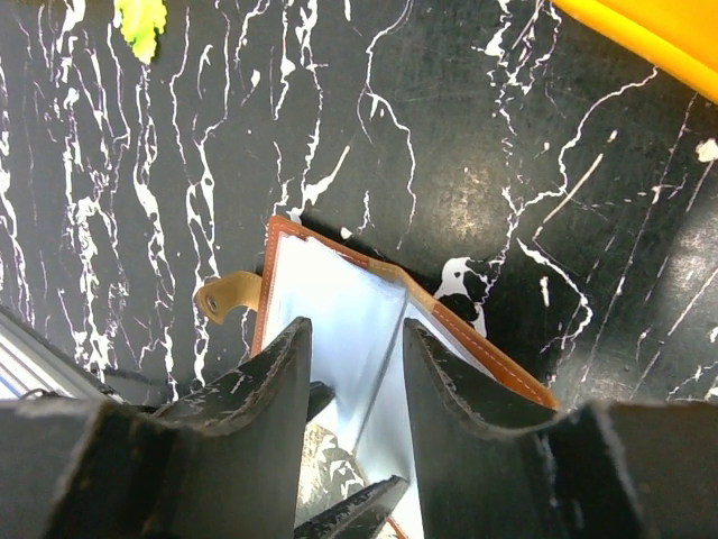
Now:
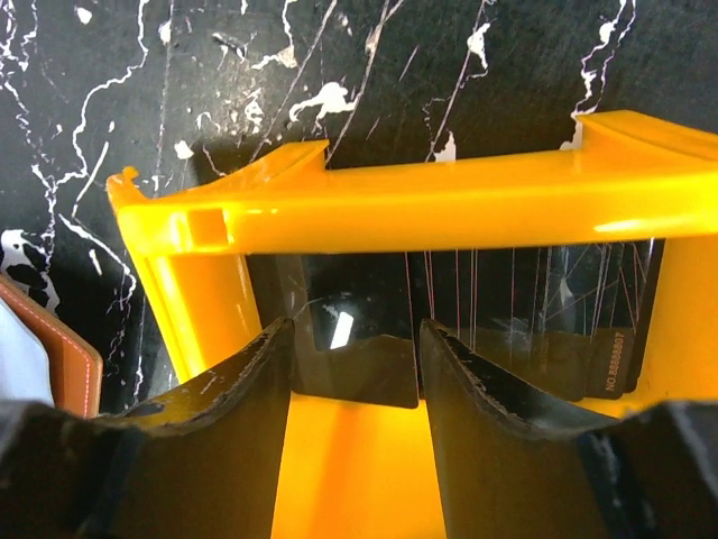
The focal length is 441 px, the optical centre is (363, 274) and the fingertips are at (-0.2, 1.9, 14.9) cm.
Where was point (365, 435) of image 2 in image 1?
out of view
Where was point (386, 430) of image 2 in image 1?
out of view
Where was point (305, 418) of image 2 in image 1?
out of view
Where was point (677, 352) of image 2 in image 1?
out of view
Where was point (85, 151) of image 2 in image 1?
[571, 166]
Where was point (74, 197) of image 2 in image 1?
[541, 218]
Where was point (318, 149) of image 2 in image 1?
out of view
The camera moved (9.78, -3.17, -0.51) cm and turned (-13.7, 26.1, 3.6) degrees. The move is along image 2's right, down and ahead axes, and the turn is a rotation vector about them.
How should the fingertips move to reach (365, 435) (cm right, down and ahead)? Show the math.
Match in image 1: out of view, so can't triangulate
Estimated depth: about 17.0 cm
Right of the camera = (x - centre x) * depth / focal length = (365 - 363) * 17.0 / 441 = 0.1 cm
Down from the camera = (y - centre y) * depth / focal length = (435 - 274) * 17.0 / 441 = 6.2 cm
Offset = (right, down, depth) - fingertips = (0.1, 6.2, 17.0) - (-0.2, 1.9, 14.9) = (0.3, 4.3, 2.1) cm
If I closed now, would that point be between the fingertips? no
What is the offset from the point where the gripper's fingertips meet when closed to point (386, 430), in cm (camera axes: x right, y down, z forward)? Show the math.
Match in image 1: out of view, so can't triangulate
Estimated depth: about 17.1 cm
Right of the camera = (x - centre x) * depth / focal length = (386 - 363) * 17.1 / 441 = 0.9 cm
Down from the camera = (y - centre y) * depth / focal length = (430 - 274) * 17.1 / 441 = 6.0 cm
Offset = (right, down, depth) - fingertips = (0.9, 6.0, 17.1) - (-0.2, 1.9, 14.9) = (1.1, 4.1, 2.2) cm
If I closed now, would that point be between the fingertips? no
